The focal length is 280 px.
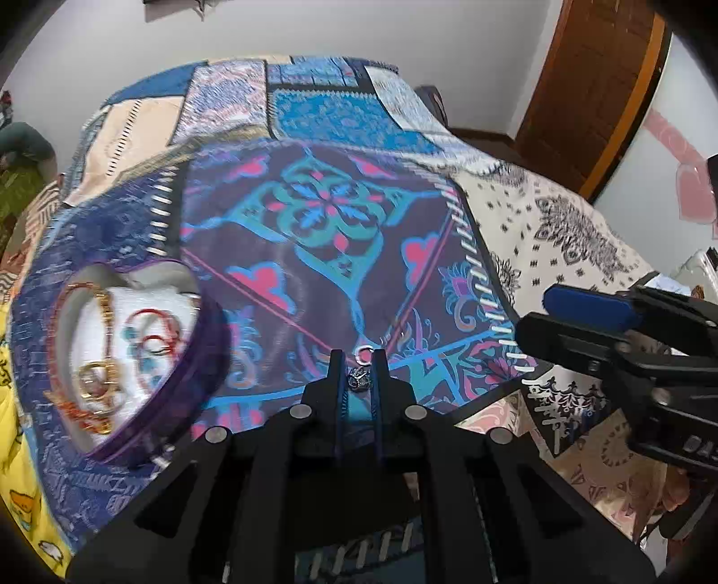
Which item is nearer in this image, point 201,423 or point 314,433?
point 314,433

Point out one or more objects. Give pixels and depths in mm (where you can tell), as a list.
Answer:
- small dark trinket (359, 381): 127 mm
- silver ring (365, 353)
- purple heart-shaped box (204, 355): 98 mm
- gold chain (101, 315)

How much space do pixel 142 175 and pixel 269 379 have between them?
193 millimetres

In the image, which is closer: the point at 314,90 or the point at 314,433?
the point at 314,433

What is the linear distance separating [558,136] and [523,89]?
0.47 meters

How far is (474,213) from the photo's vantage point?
0.631 feet

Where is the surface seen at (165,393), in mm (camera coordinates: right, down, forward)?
(-71, 38, 77)

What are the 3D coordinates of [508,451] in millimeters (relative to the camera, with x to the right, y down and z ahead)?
(40, 44, 58)

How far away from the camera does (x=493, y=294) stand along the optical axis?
0.572 ft

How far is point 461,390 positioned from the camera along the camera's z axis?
0.435 ft

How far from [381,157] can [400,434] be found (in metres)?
0.22

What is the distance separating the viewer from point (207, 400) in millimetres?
105

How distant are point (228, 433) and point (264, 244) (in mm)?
103

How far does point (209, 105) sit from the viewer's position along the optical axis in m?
0.37

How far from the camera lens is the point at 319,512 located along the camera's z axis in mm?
86

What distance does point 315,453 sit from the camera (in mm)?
67

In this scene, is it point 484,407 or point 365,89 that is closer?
point 484,407

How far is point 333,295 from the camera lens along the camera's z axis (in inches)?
5.66
